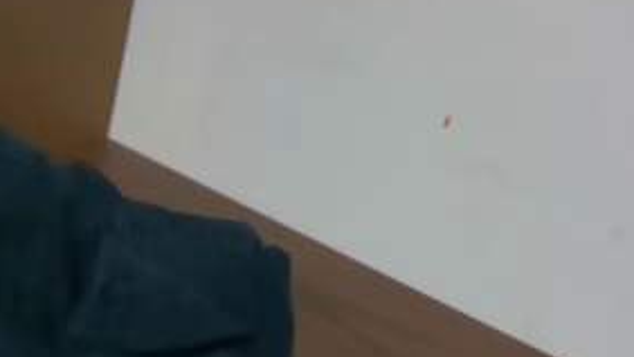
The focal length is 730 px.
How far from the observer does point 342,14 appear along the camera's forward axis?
2.215 ft

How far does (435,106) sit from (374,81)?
0.203ft

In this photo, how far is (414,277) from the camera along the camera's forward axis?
0.703 metres

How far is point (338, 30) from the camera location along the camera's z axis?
2.231ft

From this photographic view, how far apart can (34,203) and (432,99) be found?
339 mm

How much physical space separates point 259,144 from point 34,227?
0.274 m

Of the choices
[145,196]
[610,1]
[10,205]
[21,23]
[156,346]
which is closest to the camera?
[156,346]

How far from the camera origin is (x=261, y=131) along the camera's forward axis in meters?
0.739

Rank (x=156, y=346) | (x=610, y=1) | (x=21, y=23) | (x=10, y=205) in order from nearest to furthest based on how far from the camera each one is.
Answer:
(x=156, y=346)
(x=10, y=205)
(x=610, y=1)
(x=21, y=23)

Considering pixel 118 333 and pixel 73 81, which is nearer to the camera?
pixel 118 333

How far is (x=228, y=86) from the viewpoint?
744 mm

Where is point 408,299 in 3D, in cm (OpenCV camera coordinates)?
(8.7, 11.5, 68.2)

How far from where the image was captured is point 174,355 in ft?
1.489

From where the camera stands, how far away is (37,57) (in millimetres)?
683

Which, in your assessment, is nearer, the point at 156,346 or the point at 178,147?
the point at 156,346

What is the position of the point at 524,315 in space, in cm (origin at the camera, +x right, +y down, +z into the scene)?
(19.4, 12.8, 66.3)

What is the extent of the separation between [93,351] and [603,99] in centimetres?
43.3

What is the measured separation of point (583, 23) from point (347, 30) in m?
0.211

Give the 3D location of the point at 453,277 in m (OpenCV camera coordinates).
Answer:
(0.130, 0.094, 0.685)

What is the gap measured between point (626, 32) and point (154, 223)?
1.334 ft

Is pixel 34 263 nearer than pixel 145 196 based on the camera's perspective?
Yes

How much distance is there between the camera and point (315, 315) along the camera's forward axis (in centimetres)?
61.8

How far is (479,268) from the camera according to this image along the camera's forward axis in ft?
2.204
